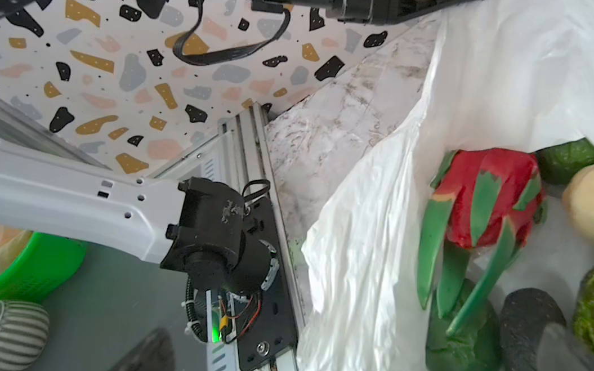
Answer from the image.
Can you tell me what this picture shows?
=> A white and black robot arm is mounted by a metal rail, with a red and green dragon fruit and other produce on white plastic to the right.
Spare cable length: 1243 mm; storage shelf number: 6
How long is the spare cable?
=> 1243 mm
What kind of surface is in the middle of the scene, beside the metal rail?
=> It is a pale surface with a marble-like pattern.
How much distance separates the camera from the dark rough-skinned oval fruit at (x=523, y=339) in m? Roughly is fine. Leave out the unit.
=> 0.27
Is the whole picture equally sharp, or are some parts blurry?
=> Some parts near the bottom edge are blurry.
